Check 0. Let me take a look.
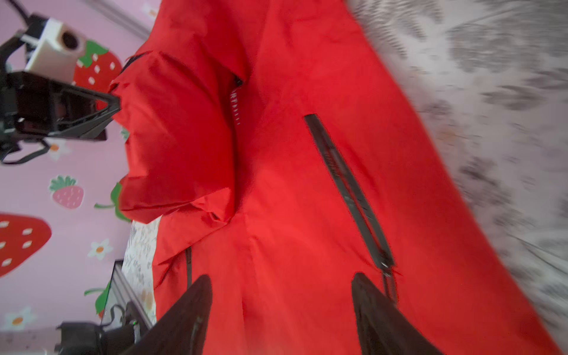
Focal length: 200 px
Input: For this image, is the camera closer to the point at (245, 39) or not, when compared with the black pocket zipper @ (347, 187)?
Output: no
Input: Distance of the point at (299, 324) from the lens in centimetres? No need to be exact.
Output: approx. 21 cm
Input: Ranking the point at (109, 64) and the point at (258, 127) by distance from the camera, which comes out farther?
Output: the point at (109, 64)
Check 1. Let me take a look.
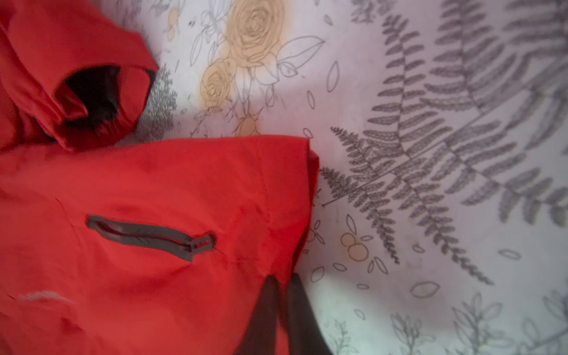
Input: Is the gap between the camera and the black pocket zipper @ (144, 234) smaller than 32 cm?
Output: yes
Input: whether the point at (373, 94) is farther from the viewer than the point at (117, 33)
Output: no
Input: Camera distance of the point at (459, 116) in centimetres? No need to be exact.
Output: approx. 7 cm
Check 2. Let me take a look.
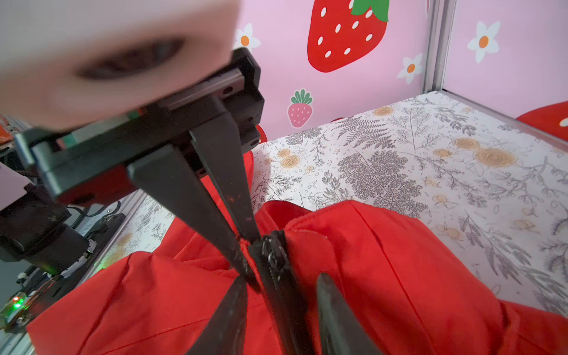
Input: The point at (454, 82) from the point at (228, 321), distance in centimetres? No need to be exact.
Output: approx. 60 cm
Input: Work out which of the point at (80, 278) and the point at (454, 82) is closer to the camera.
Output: the point at (80, 278)
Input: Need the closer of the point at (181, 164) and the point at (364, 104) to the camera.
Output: the point at (181, 164)
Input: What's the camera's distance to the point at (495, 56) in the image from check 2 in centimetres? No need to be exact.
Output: approx. 36 cm
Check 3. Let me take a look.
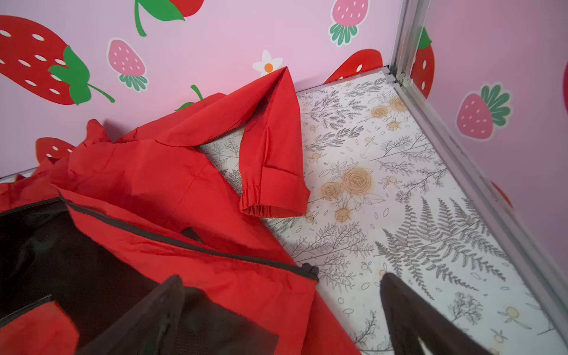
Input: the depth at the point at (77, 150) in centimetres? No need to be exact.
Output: approx. 40 cm
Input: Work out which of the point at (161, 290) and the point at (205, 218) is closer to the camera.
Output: the point at (161, 290)
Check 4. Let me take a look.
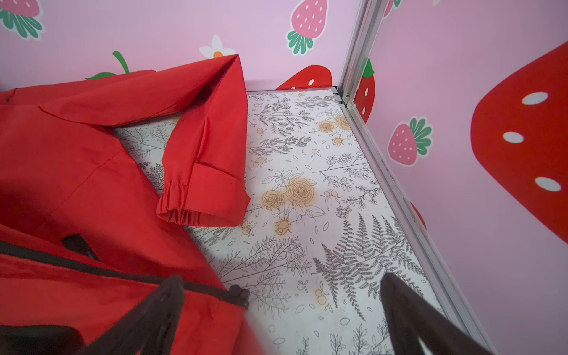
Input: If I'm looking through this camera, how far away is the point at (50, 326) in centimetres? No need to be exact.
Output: approx. 16 cm
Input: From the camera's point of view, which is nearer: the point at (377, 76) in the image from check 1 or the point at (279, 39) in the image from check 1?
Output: the point at (377, 76) in the image from check 1
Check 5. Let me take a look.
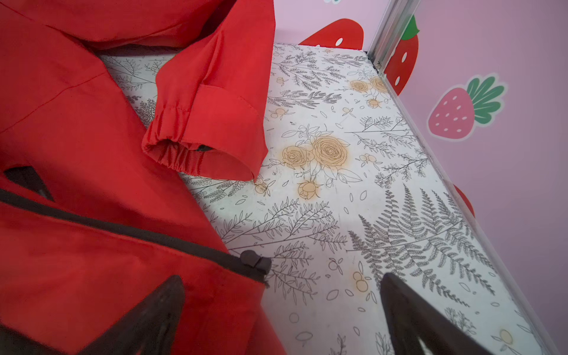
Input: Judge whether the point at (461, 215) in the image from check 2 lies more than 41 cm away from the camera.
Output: no
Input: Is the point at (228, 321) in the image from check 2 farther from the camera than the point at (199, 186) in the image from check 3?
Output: no
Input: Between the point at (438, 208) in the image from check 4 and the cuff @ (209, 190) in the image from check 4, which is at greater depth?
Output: the point at (438, 208) in the image from check 4
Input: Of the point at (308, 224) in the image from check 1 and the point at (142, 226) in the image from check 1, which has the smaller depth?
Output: the point at (308, 224) in the image from check 1
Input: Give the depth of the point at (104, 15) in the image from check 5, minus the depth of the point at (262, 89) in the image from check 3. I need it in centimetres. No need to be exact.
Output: -12 cm
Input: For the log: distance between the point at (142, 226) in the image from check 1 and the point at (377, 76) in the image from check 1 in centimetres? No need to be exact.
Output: approx. 18 cm
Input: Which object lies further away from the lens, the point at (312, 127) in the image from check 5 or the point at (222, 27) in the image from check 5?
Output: the point at (312, 127) in the image from check 5
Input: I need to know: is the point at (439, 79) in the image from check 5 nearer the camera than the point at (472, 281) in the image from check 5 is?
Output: no
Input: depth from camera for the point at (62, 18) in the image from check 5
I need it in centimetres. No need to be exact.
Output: approx. 20 cm
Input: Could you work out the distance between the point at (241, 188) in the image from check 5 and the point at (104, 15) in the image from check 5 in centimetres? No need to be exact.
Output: approx. 23 cm
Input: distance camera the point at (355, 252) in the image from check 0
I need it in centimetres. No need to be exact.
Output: approx. 18 cm
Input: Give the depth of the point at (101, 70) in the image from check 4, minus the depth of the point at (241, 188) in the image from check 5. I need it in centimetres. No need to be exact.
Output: 19 cm
